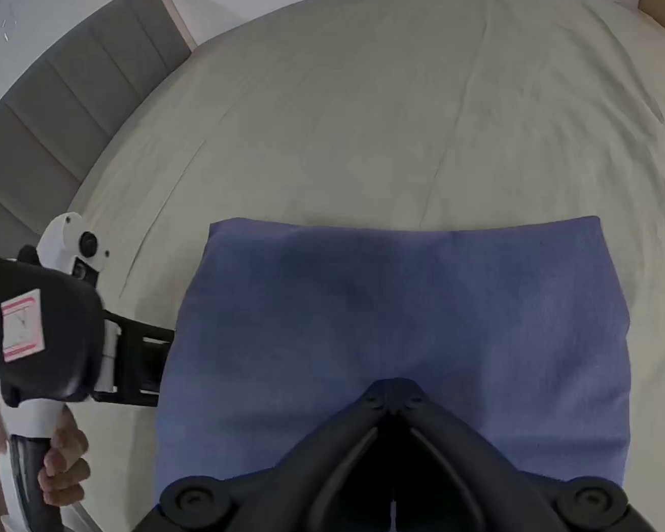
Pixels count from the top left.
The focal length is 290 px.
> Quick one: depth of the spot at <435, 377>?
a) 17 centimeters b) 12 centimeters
b) 12 centimeters
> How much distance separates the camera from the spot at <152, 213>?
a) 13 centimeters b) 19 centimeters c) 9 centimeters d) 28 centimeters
d) 28 centimeters
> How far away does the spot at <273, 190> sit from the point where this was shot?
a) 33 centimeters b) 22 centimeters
b) 22 centimeters
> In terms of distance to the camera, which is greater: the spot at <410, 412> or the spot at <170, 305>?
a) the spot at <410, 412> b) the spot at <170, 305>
b) the spot at <170, 305>
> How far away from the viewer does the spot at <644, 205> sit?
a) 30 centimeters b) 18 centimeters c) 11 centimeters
c) 11 centimeters
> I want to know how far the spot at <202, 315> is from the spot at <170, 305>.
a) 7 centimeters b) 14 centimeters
a) 7 centimeters
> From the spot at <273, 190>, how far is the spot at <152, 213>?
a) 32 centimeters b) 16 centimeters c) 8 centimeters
b) 16 centimeters
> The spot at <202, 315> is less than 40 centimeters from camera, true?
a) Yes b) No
a) Yes
